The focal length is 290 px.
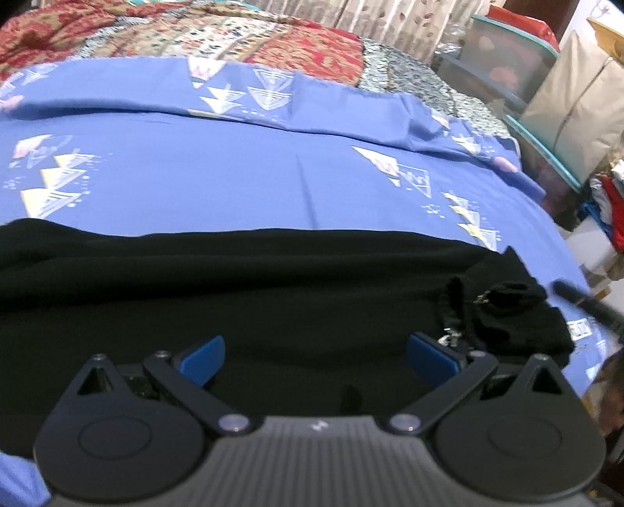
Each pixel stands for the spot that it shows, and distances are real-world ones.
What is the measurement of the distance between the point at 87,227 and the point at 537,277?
2.029 ft

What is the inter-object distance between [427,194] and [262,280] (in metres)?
0.323

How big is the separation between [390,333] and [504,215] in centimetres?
43.5

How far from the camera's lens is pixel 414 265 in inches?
11.36

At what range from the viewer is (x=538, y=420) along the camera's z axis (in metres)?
0.049

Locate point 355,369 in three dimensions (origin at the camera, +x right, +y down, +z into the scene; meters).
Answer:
(0.027, 0.076, 0.208)

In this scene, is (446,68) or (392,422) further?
(446,68)

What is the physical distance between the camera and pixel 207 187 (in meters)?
0.299

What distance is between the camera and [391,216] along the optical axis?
0.357 metres

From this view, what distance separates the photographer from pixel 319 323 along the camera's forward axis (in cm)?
22.4

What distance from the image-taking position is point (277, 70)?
450mm

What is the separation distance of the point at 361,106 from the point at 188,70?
0.339 m

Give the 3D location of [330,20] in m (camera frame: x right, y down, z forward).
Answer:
(0.050, -1.101, 0.943)

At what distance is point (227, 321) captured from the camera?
0.664 feet

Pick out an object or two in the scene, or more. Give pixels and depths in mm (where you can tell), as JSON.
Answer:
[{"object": "beige bag", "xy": [577, 101]}, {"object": "blue bedsheet", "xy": [272, 167], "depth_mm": 357}]

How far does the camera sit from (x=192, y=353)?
0.100m

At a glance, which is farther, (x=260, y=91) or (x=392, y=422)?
(x=260, y=91)

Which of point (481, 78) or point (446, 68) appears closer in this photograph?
point (481, 78)
